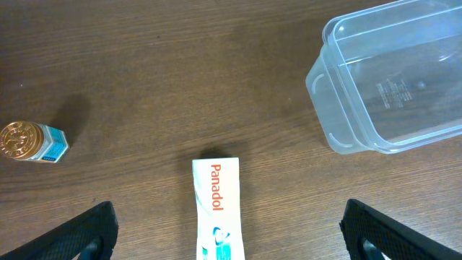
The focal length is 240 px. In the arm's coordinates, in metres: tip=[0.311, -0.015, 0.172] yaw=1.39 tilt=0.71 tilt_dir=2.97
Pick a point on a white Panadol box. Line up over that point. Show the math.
White Panadol box: pixel (216, 209)
Going straight down, the gripper lands at: (231, 200)
Error right in the picture ~ -0.014 m
Error up in the picture ~ -0.009 m
Picture right, in the arm's axes = (cos(yaw), sin(yaw)) = (cos(1.39), sin(1.39)) = (0.180, 0.984)
Picture up, in the arm's axes = (-sin(yaw), cos(yaw)) = (-0.984, 0.180)
Move = error right * picture right + error up * picture up = -0.014 * (0.180, 0.984) + (-0.009) * (-0.984, 0.180) = (0.006, -0.015) m
Target = tip + move = (0.311, -0.015) + (0.006, -0.015) = (0.317, -0.030) m
Length of the move = sqrt(0.006**2 + (-0.015)**2) = 0.016 m
Already lined up (within 0.02 m)? 0.016 < 0.02, so yes
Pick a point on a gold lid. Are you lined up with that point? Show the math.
Gold lid: pixel (29, 141)
Going straight down, the gripper lands at: (231, 200)
Error right in the picture ~ -0.201 m
Error up in the picture ~ 0.055 m
Picture right, in the arm's axes = (cos(yaw), sin(yaw)) = (cos(1.39), sin(1.39)) = (0.180, 0.984)
Picture up, in the arm's axes = (-sin(yaw), cos(yaw)) = (-0.984, 0.180)
Move = error right * picture right + error up * picture up = -0.201 * (0.180, 0.984) + 0.055 * (-0.984, 0.180) = (-0.090, -0.188) m
Target = tip + move = (0.311, -0.015) + (-0.090, -0.188) = (0.221, -0.203) m
Length of the move = sqrt((-0.090)**2 + (-0.188)**2) = 0.208 m
Lined up (within 0.02 m)? 0.208 >= 0.02, so no
